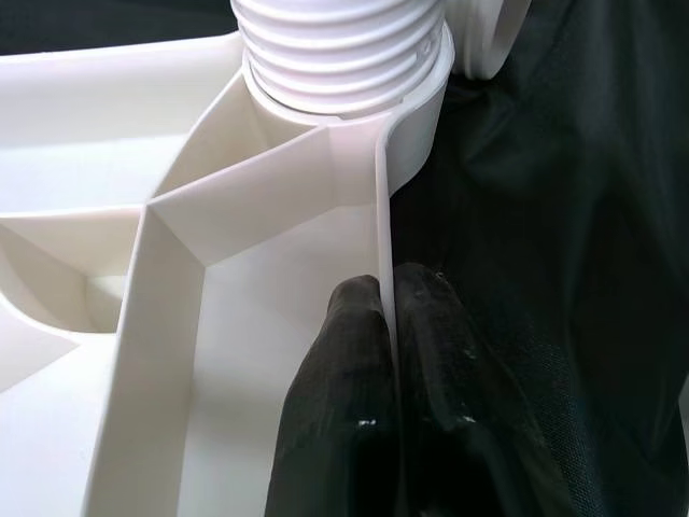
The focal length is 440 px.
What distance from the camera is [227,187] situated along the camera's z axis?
0.120 m

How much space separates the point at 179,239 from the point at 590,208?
121mm

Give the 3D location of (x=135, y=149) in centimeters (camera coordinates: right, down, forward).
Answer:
(-8.6, -4.3, 17.5)

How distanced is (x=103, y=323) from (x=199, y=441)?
2.16 inches

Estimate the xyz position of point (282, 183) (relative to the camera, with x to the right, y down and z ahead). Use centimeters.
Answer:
(-1.9, -2.1, 12.6)

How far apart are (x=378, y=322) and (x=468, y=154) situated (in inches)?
3.49

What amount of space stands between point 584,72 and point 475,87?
1.43 inches

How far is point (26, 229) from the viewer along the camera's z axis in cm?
13.1

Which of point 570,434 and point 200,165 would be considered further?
point 200,165

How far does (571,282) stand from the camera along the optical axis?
0.386 feet

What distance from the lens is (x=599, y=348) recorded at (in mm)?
110

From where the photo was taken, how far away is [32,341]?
4.93 inches

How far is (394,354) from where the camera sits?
76 mm

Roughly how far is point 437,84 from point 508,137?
0.049 metres

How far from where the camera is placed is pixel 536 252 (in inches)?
4.84

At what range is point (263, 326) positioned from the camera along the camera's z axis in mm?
129

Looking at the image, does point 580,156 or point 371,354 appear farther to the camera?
point 580,156

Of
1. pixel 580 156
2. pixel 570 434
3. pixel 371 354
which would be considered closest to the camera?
pixel 371 354

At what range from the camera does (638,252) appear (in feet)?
0.395

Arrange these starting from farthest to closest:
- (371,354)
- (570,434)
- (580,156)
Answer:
(580,156) → (570,434) → (371,354)

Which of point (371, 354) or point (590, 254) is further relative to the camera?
point (590, 254)

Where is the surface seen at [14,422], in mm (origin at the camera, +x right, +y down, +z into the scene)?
(-98, 48, 127)

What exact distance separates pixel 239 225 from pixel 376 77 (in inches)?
2.45
